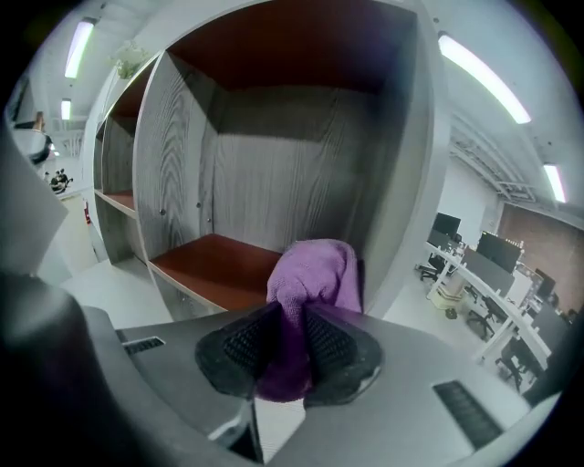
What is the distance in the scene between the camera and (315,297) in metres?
0.103

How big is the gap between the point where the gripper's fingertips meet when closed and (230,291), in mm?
66

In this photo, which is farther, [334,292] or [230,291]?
[230,291]

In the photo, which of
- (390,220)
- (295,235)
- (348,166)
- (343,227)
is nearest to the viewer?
(390,220)

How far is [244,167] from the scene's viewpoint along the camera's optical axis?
0.197 metres

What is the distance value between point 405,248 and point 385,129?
0.125m

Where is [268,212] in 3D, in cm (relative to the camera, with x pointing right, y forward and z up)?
(-3.8, 21.3, 3.3)

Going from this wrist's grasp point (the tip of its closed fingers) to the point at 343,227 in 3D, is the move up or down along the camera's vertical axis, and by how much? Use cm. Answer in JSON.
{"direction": "up", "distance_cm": 6.2}

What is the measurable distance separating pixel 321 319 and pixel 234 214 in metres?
0.211

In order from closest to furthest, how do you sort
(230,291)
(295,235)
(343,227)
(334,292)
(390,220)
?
(390,220) < (334,292) < (230,291) < (343,227) < (295,235)

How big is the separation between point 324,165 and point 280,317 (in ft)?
0.595

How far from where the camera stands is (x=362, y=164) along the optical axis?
0.157m

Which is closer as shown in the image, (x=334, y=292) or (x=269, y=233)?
(x=334, y=292)

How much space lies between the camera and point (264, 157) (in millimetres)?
185

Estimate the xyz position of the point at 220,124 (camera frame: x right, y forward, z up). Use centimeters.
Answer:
(-12.2, 17.9, 18.4)

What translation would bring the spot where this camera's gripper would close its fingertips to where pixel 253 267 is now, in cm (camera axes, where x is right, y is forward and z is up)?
(-4.7, 7.4, 0.7)

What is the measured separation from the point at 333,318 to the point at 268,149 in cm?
21.3

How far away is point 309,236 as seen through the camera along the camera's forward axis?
0.688 ft

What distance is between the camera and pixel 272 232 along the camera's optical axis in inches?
8.77

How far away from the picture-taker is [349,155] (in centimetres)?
15.8

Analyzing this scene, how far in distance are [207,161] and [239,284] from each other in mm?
198

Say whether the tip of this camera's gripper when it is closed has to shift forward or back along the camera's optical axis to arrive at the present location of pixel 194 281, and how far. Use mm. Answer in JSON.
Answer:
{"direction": "forward", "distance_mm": 23}

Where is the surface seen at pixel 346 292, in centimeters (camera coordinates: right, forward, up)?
(4.4, 10.6, -4.9)

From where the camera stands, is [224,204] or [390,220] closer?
[390,220]

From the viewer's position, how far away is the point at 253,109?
6.39 inches

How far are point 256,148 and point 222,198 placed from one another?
0.345 ft

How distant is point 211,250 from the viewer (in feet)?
0.633
